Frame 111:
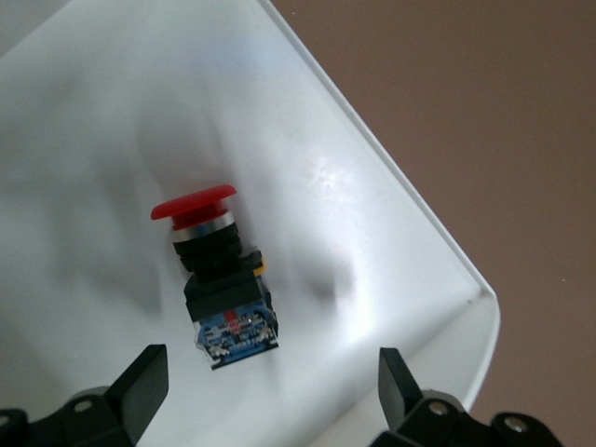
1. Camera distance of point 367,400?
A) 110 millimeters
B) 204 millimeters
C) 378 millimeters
B) 204 millimeters
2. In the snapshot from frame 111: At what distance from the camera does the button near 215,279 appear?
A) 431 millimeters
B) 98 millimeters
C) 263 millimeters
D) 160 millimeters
D) 160 millimeters
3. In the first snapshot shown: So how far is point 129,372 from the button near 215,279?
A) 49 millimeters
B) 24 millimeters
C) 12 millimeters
A) 49 millimeters
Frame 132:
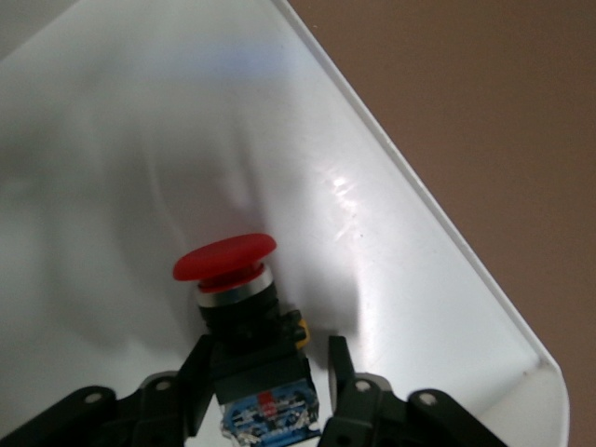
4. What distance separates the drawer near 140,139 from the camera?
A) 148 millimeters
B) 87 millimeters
A) 148 millimeters
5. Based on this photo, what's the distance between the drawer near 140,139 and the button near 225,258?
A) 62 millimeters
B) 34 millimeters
A) 62 millimeters
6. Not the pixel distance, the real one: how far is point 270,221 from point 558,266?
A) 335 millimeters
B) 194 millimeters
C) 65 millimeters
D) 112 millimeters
B) 194 millimeters
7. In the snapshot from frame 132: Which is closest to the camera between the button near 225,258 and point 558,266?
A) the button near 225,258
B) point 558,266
A) the button near 225,258
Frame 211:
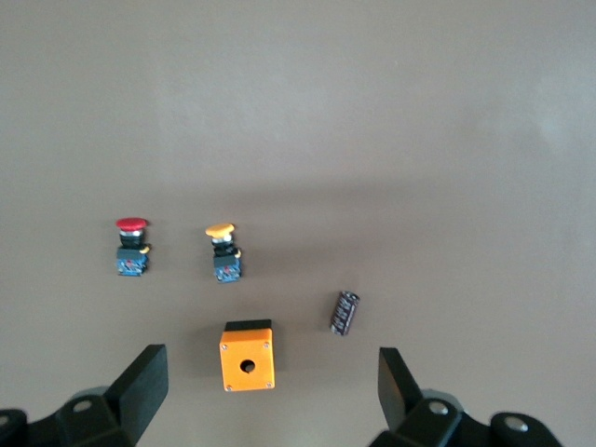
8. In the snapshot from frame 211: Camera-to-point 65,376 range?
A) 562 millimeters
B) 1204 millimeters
A) 562 millimeters
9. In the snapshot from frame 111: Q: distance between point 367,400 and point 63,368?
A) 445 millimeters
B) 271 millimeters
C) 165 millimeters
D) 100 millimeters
C) 165 millimeters
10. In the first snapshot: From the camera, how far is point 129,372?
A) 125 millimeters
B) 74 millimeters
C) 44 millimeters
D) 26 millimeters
A) 125 millimeters
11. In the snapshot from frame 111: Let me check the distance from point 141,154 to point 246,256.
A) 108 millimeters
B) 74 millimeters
B) 74 millimeters
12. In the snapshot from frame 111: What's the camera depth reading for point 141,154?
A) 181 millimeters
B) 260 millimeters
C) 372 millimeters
A) 181 millimeters
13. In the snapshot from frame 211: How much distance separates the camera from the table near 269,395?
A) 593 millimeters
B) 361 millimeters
A) 593 millimeters
